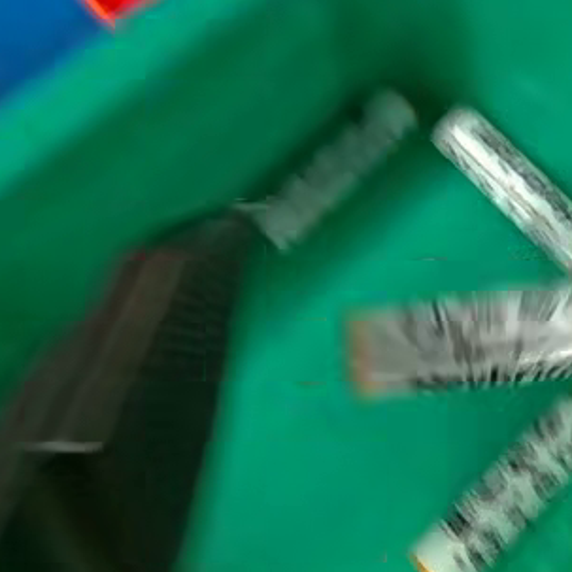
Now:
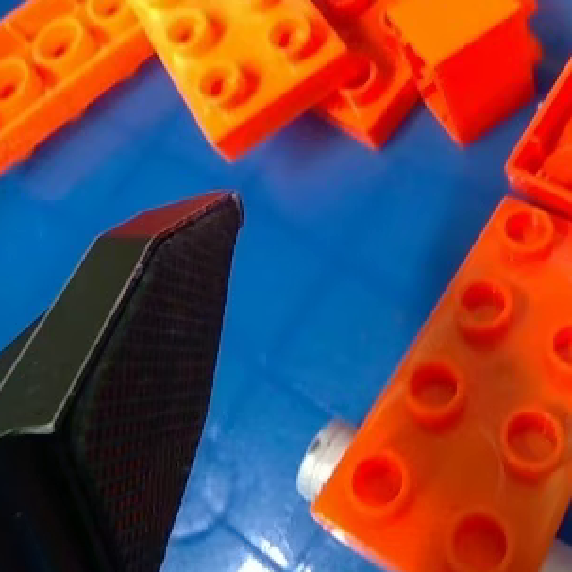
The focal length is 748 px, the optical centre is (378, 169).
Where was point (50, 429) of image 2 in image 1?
on the gripper
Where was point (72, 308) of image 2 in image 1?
on the gripper
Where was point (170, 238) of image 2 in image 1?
on the gripper
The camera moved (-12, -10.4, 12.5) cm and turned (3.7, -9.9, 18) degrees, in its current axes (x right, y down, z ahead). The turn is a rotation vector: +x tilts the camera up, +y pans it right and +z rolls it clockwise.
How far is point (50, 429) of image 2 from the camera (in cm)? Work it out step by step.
In image 1: it moves with the camera, so can't triangulate
Depth ≈ 5.7 cm
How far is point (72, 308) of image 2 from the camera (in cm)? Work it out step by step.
In image 1: it moves with the camera, so can't triangulate
Depth ≈ 6.9 cm
